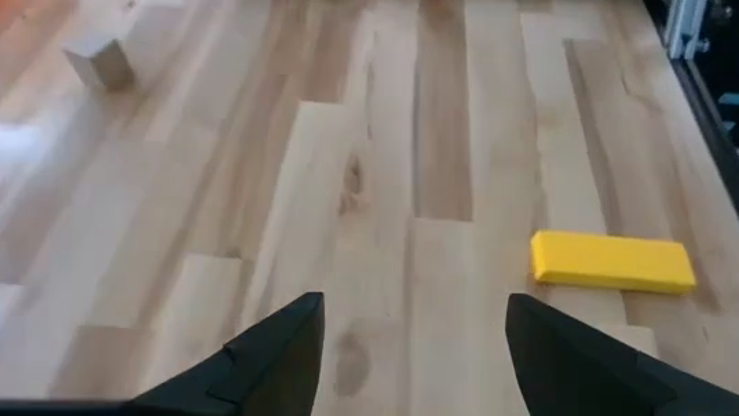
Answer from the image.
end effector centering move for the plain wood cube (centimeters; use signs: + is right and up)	[-22.3, +6.6]
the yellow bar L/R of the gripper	right
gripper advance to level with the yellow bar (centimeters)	14.6
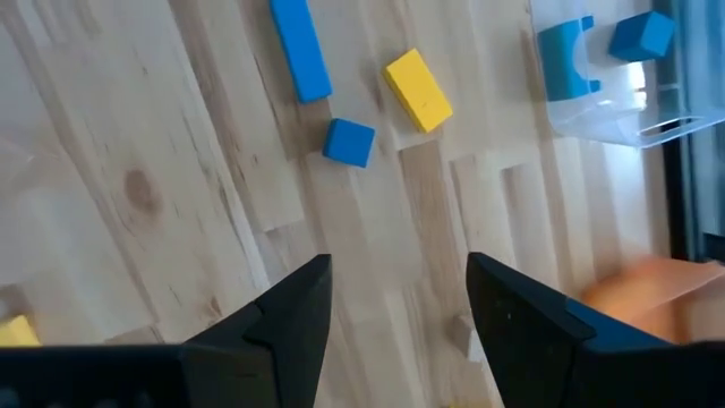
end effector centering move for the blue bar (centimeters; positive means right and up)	[-6.0, +6.7]
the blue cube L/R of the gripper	left
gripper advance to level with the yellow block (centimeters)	20.8
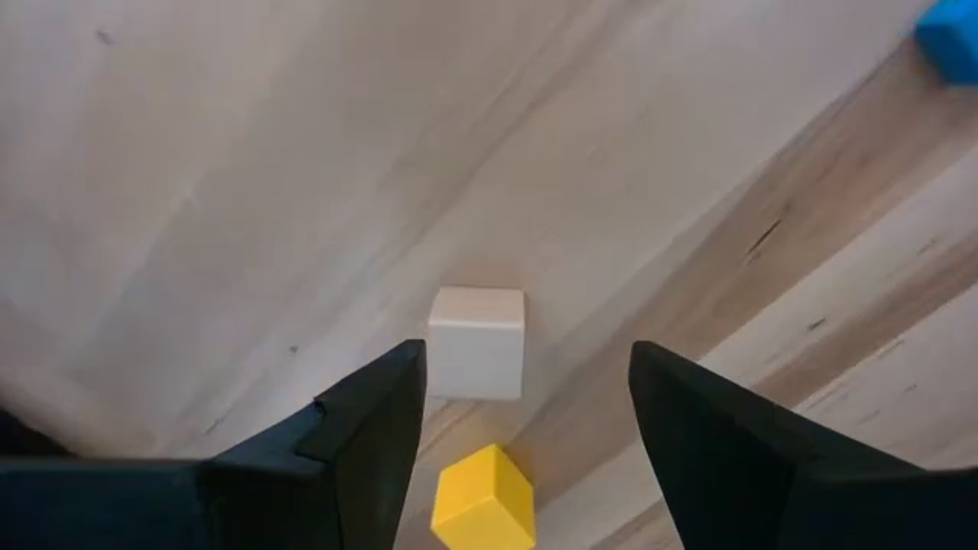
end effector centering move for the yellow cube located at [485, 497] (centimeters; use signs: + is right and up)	[-1.3, -8.0]
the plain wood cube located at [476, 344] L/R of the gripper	left
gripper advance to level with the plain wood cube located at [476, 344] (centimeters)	4.6
